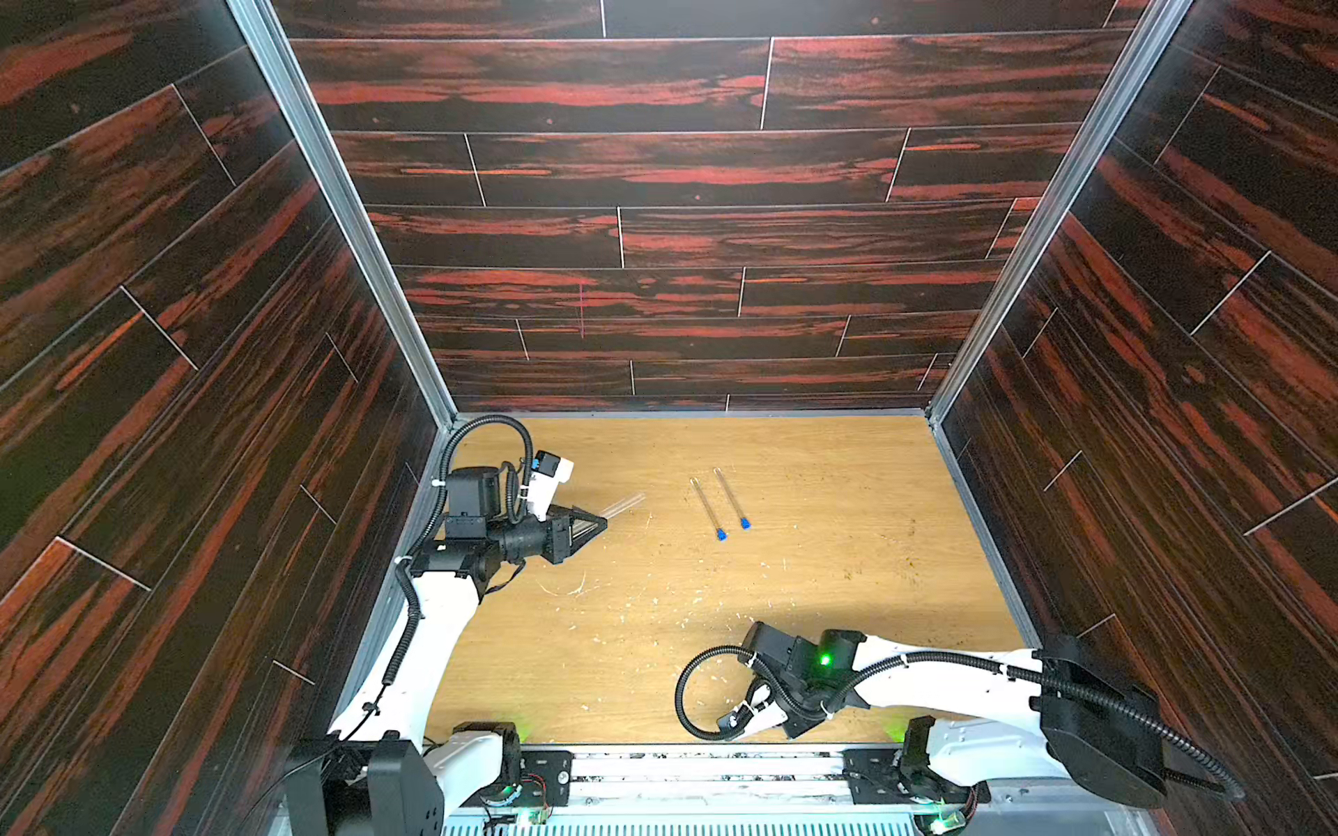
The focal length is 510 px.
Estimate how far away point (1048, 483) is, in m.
0.882
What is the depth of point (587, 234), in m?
0.890
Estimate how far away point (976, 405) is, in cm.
110.8
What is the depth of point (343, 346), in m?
0.872
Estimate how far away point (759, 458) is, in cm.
114.4
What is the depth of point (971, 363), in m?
1.107
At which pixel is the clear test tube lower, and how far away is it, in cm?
(694, 482), 108.2 cm
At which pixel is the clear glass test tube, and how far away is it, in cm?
(717, 472), 110.1 cm
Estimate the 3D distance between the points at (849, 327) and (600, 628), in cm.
76.9
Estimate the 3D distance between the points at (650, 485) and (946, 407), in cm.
73.0
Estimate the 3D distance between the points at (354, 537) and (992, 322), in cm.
128.3
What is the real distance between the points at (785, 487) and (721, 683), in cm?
42.8
